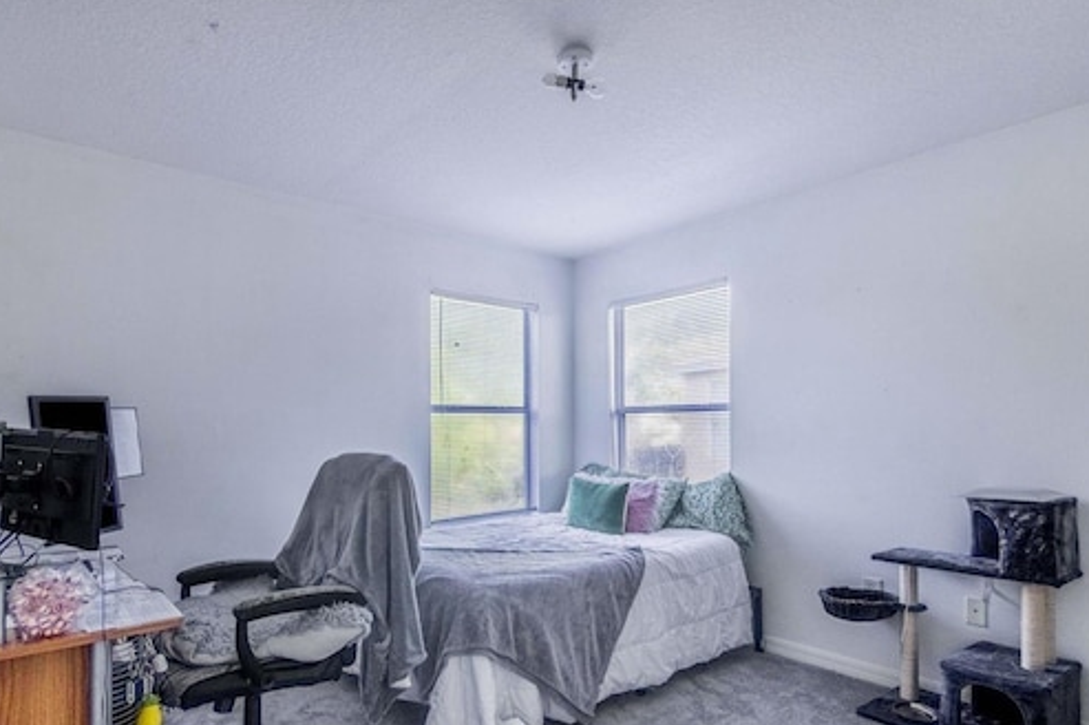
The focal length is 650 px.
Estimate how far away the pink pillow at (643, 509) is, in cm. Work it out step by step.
Edge pixels: (644, 478), (640, 533)
True size ~ 31.3 cm
Apparent size = sqrt((644 - 640)**2 + (533 - 478)**2) = 55 px
Distance from the camera = focal length * true size / apparent size = 650 * 31.3 / 55 = 369.9 cm
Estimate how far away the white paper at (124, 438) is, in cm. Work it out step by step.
Edge pixels: (122, 406), (130, 478)
True size ~ 31.2 cm
Apparent size = sqrt((130 - 122)**2 + (478 - 406)**2) = 72 px
Distance from the camera = focal length * true size / apparent size = 650 * 31.2 / 72 = 281.7 cm
